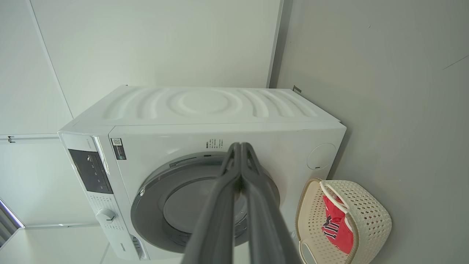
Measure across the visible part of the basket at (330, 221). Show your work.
True size ≈ 28.9 cm
Endpoints: (296, 221), (391, 221)
Size in pixels = 391 - 296 = 95 px
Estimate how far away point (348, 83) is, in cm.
56.2
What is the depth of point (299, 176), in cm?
61.5
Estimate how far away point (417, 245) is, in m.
0.380
